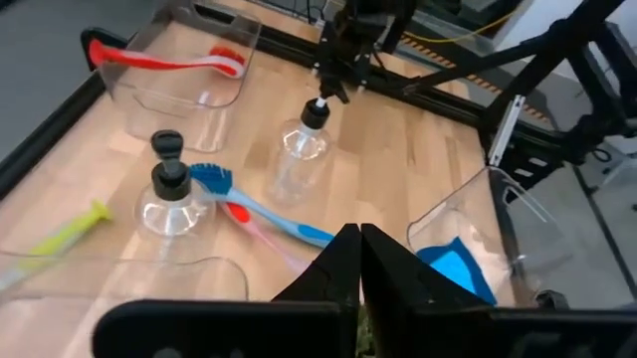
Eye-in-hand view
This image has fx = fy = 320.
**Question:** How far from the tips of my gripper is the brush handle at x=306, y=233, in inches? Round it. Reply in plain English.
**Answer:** The distance separating the brush handle at x=306, y=233 from the fingertips is 13 inches.

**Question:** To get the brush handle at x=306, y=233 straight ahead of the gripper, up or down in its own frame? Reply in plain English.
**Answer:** In the gripper's frame, the vertical direction toward the brush handle at x=306, y=233 is down.

